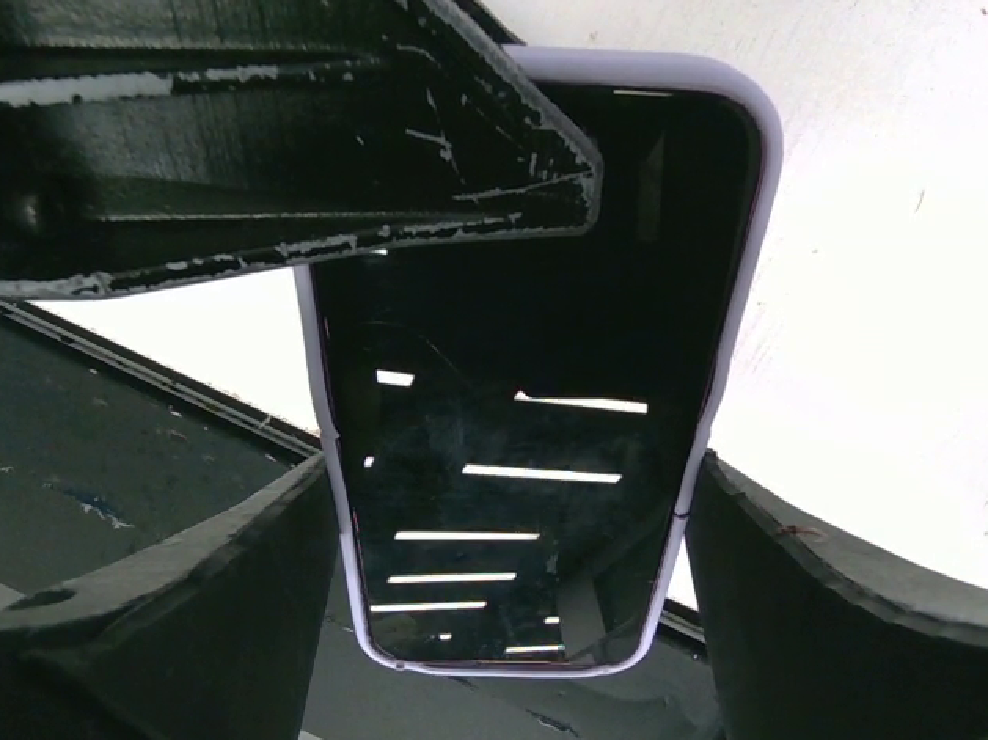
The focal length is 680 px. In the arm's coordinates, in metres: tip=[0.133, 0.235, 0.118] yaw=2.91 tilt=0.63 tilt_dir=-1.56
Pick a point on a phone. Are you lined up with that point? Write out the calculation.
Phone: at (517, 360)
Going straight down, the gripper lands at: (514, 464)
Offset right in the picture ≈ 0.003 m
Offset up in the picture ≈ 0.026 m
Picture right, in the arm's axes = (cos(yaw), sin(yaw)) = (cos(2.91), sin(2.91)) = (-0.973, 0.230)
Picture up, in the arm's axes = (-sin(yaw), cos(yaw)) = (-0.230, -0.973)
Move = offset right · picture right + offset up · picture up = 0.003 · (-0.973, 0.230) + 0.026 · (-0.230, -0.973) = (-0.009, -0.025) m
Target = tip + move = (0.133, 0.235) + (-0.009, -0.025) = (0.124, 0.210) m
Length of the move = √((-0.009)² + (-0.025)²) = 0.027 m
Lined up (within 0.02 m)? 0.027 ≥ 0.02, so no
